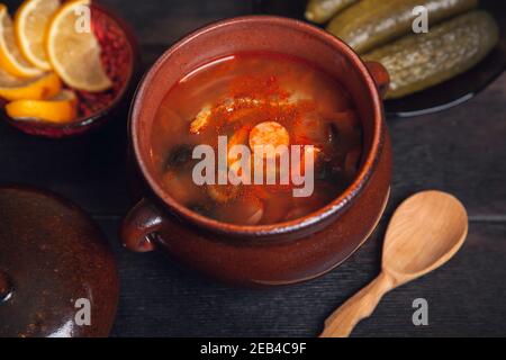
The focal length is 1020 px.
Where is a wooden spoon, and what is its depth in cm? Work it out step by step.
Location: (407, 253)
Endpoints: (330, 336), (457, 199)
Apparent span = sqrt((457 - 330)^2 + (336 - 199)^2) = 187 px
True span ≈ 14.5 cm
Distance = focal length * true span / apparent span = 1020 * 14.5 / 187 = 79.1 cm
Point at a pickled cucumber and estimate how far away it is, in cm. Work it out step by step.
Location: (436, 53)
Endpoints: (389, 73), (497, 26)
Apparent span = sqrt((497 - 389)^2 + (73 - 26)^2) = 118 px
True span ≈ 9.8 cm
Distance = focal length * true span / apparent span = 1020 * 9.8 / 118 = 84.7 cm
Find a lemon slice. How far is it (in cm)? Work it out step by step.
Location: (45, 108)
Endpoints: (6, 110), (75, 106)
Apparent span = sqrt((75 - 6)^2 + (110 - 106)^2) = 69 px
True span ≈ 5.6 cm
Distance = focal length * true span / apparent span = 1020 * 5.6 / 69 = 82.8 cm
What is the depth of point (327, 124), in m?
0.73
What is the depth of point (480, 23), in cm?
85.2
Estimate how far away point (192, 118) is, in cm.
74.3
